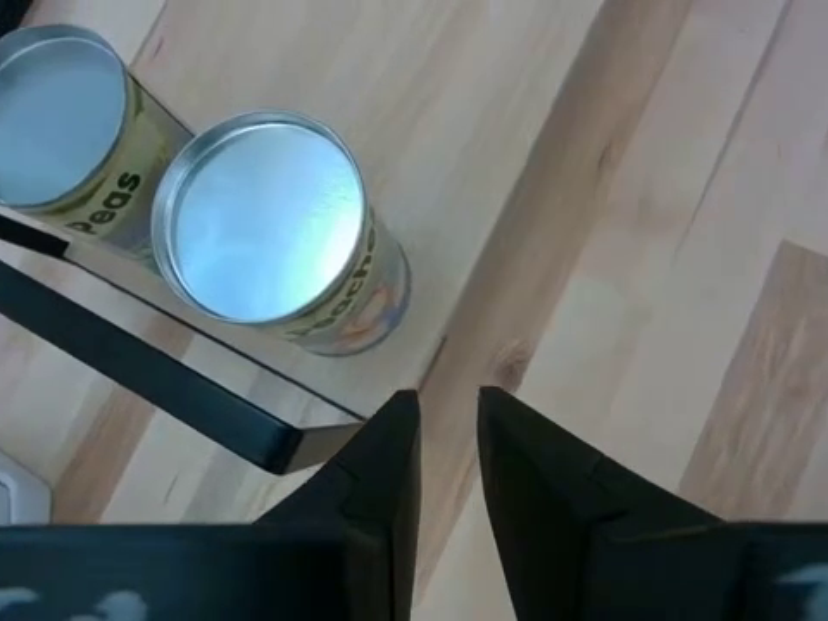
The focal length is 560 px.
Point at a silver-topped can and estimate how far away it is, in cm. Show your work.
Position in the image: (66, 140)
Edge pixels: (37, 218), (107, 44)
Size in the image = √((107 - 37)² + (218 - 44)²) = 188 px
Actual size ≈ 6.4 cm
Distance from the camera = focal length · actual size / size in the image = 560 · 6.4 / 188 = 19.1 cm
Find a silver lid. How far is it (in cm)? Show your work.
Position in the image: (257, 214)
Edge pixels: (210, 313), (307, 119)
Size in the image = √((307 - 210)² + (313 - 119)²) = 217 px
Actual size ≈ 6.7 cm
Distance from the camera = focal length · actual size / size in the image = 560 · 6.7 / 217 = 17.3 cm
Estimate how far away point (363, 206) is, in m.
0.164
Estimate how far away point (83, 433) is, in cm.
32.0
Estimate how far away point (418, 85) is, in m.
0.275
